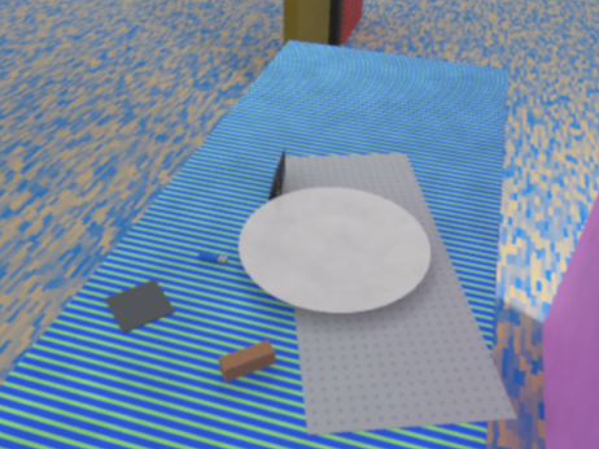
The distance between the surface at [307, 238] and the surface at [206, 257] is 14.7 cm.
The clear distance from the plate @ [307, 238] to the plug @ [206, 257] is 1.8 cm.
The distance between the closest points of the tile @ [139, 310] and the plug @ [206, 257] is 6.5 cm.
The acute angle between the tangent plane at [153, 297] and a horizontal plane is 0°.
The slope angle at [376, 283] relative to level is 14°.
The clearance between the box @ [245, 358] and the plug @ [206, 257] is 16.1 cm.
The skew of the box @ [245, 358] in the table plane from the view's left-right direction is 26°.
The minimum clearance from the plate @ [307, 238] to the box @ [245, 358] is 6.7 cm.
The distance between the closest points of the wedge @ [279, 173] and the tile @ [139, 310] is 22.8 cm.
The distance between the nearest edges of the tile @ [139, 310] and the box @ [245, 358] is 10.9 cm.
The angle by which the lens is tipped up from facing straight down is 51°.
